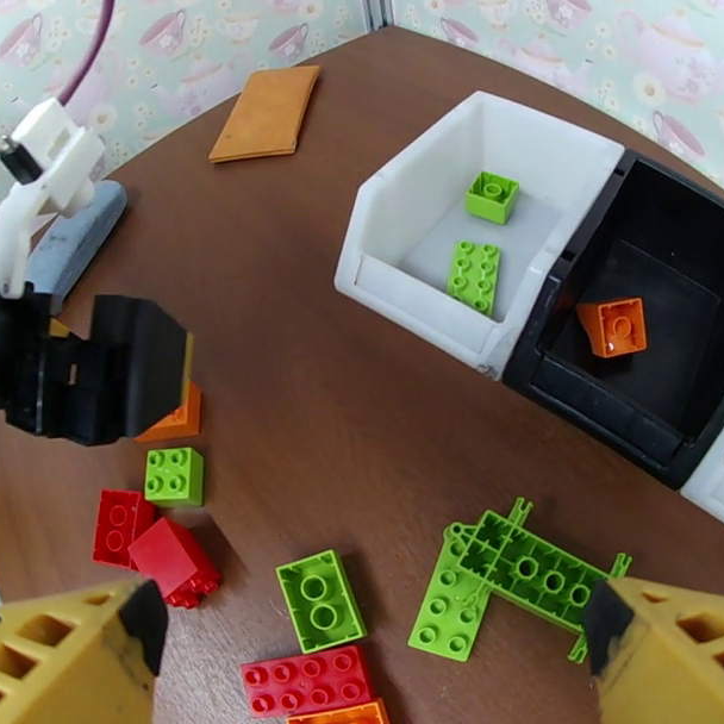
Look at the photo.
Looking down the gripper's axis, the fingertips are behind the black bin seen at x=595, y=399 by 6 in.
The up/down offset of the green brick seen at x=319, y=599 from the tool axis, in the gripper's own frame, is 5 in down.
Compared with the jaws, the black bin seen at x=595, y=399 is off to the right.
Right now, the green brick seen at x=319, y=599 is 6 in from the gripper tips.
